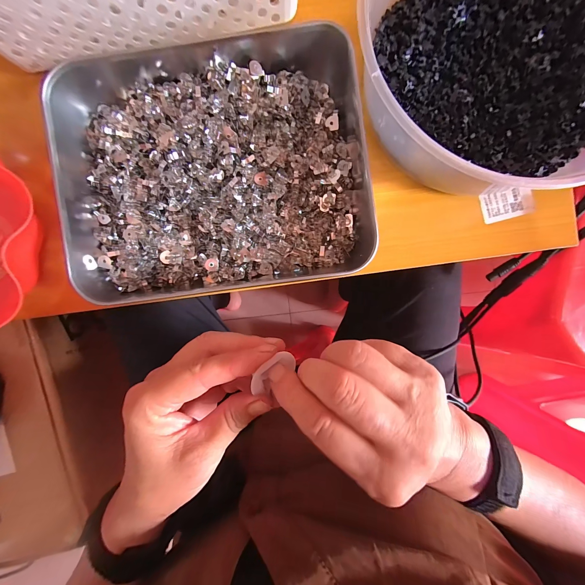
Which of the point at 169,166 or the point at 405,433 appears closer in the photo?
the point at 405,433

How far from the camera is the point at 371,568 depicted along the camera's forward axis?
0.431 ft

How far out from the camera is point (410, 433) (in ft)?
0.38

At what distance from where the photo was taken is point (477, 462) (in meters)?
0.16

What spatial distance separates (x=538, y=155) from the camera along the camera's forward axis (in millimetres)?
216

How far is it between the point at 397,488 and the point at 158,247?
0.804 ft

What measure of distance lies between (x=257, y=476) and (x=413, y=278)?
0.898ft

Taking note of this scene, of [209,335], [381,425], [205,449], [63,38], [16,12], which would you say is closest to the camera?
[381,425]

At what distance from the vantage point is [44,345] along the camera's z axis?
325 mm

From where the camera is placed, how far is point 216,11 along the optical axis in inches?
8.56

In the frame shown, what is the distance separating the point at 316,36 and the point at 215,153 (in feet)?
0.40

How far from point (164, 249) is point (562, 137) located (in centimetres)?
35.6

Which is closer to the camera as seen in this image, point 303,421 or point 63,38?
point 303,421

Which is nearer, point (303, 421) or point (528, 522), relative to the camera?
point (303, 421)

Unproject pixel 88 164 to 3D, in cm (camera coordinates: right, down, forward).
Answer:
(-19.0, -11.8, 23.8)

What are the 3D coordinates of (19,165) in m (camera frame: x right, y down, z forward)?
(-0.319, -0.148, 0.299)

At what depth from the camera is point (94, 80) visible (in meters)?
0.22

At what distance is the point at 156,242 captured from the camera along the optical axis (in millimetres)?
235

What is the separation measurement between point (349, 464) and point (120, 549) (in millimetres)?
156

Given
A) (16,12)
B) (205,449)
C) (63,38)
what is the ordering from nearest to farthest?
1. (205,449)
2. (16,12)
3. (63,38)

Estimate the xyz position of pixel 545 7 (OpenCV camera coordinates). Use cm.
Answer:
(21.4, -24.1, 21.7)

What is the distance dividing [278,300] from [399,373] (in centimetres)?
63.3

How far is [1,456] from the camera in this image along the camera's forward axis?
0.33 m
